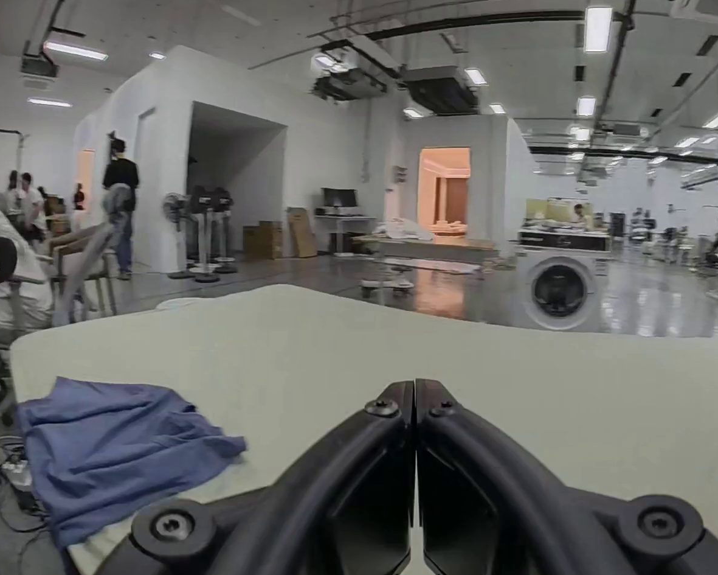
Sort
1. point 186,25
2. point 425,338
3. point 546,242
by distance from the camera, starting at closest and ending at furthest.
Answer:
point 425,338 → point 546,242 → point 186,25

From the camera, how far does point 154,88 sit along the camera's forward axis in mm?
4110

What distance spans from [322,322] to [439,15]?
732.8 cm

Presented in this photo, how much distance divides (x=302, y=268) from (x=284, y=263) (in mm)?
484

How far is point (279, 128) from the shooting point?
5.731 metres

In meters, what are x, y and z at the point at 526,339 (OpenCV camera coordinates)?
(0.486, 0.166, 0.940)

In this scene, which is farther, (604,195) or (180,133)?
(604,195)

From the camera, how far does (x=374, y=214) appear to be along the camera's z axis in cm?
720.9

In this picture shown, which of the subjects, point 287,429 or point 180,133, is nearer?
point 287,429

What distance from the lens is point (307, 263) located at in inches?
226.80

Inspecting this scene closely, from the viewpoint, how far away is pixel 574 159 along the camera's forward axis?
274.52 inches

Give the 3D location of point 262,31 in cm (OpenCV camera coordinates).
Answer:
(-271.2, -615.3, 687.5)

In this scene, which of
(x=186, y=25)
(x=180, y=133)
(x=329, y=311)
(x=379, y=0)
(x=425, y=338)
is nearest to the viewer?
(x=425, y=338)

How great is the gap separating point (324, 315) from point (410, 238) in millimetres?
1372

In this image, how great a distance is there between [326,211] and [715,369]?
21.112 feet

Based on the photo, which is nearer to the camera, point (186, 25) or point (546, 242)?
point (546, 242)

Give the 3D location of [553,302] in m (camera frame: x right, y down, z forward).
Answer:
(1.258, 0.128, 2.022)

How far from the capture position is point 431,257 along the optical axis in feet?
7.592

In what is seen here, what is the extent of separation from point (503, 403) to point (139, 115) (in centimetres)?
612.5

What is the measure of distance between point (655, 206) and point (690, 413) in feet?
28.754

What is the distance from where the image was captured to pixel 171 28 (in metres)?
6.458

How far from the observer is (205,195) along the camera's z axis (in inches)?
157.23

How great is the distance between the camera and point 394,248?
2.419 metres
